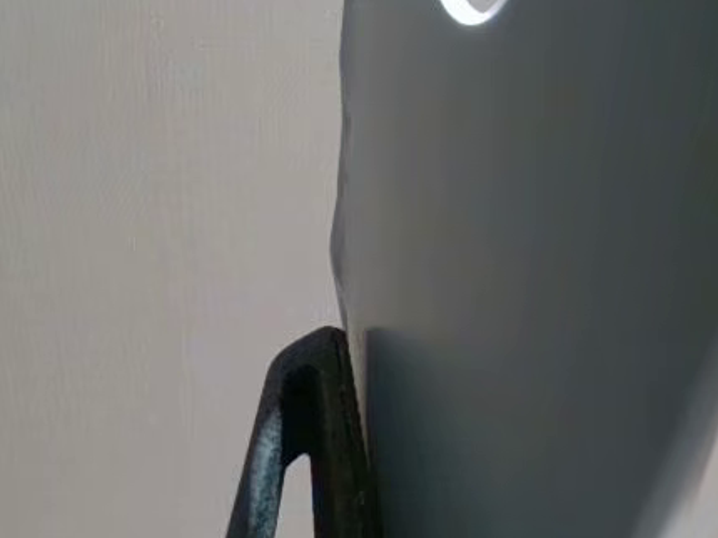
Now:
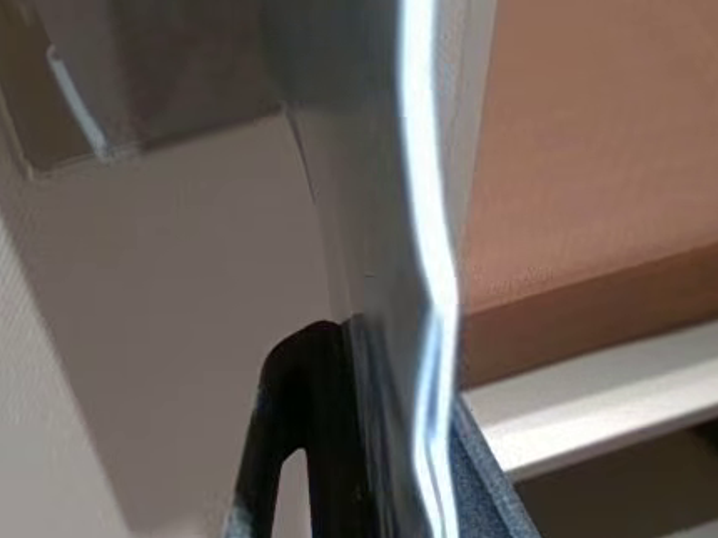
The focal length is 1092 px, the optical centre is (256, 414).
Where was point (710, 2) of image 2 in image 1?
out of view
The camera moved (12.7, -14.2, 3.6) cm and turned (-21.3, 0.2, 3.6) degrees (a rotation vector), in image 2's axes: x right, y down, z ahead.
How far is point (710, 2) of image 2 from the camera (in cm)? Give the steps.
Same point in image 1: out of view, so can't triangulate
Estimated depth ≈ 70.1 cm
